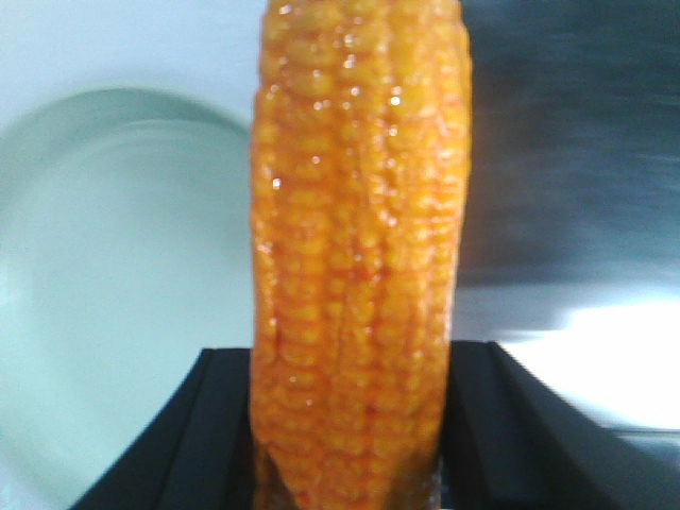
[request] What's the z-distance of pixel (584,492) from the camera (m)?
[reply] 0.074 m.
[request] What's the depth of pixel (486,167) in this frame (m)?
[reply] 0.162 m.
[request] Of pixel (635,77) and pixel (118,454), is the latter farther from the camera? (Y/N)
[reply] Y.
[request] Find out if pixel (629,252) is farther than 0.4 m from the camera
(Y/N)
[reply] N.
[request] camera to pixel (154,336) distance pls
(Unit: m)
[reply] 0.232 m.
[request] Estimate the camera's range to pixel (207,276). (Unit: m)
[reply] 0.223 m.
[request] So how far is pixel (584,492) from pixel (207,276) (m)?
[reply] 0.175 m.
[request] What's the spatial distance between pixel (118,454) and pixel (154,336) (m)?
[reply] 0.059 m.
